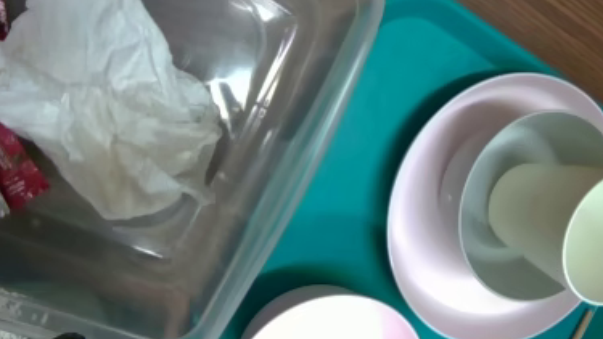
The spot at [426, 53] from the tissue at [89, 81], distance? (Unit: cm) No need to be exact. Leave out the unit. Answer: 20
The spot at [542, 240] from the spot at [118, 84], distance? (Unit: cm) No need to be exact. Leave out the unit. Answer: 24
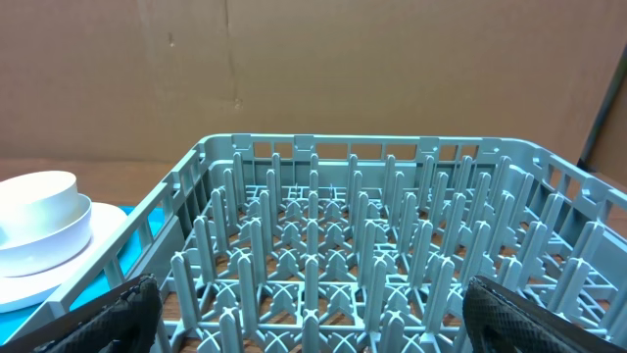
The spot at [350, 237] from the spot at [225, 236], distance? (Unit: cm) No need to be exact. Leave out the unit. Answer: 16
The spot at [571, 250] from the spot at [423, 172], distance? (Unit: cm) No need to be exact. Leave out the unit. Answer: 20
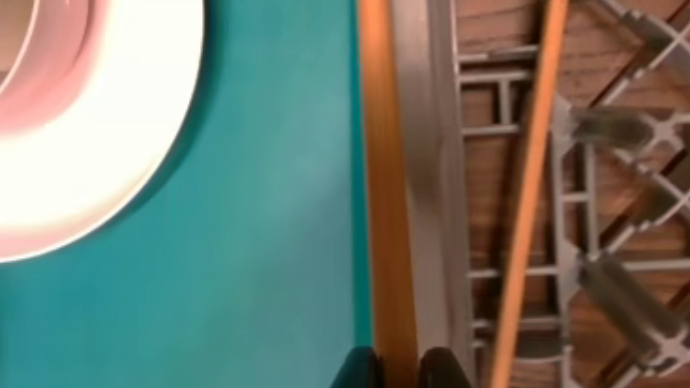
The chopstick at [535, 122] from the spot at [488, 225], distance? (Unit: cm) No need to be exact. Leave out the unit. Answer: 5
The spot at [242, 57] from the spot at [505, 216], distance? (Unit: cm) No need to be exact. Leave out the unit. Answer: 12
